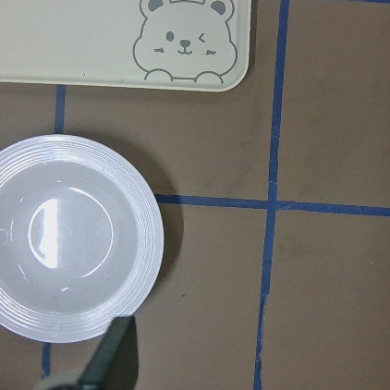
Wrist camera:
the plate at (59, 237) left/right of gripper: left
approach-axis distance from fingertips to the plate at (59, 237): 31.5 cm
